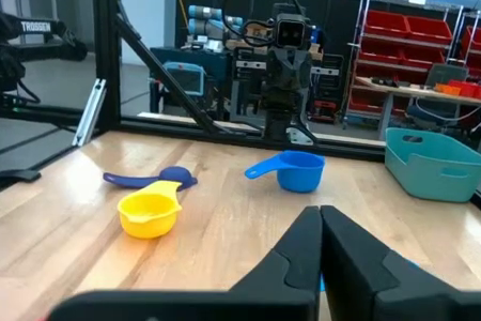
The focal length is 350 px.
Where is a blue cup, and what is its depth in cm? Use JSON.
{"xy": [299, 165], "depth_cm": 59.1}
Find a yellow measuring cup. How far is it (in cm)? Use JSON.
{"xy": [150, 207], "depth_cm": 42.5}
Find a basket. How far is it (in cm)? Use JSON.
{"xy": [437, 168], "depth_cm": 56.6}
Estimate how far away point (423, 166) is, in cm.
57.3
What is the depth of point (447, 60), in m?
3.991
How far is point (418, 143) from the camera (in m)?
0.740
